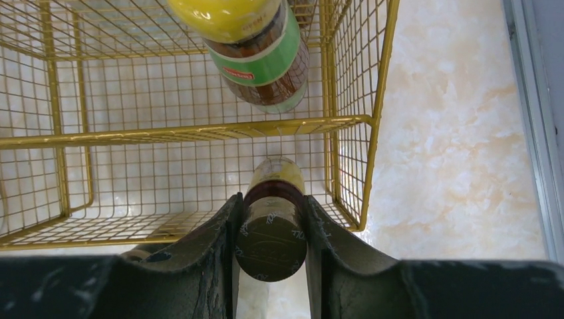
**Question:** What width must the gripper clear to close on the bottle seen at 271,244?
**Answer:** 2.4 centimeters

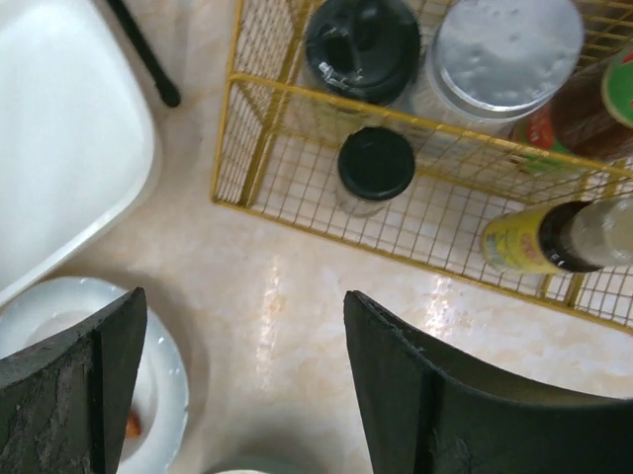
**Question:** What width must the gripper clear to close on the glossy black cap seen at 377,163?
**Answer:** 4.1 centimeters

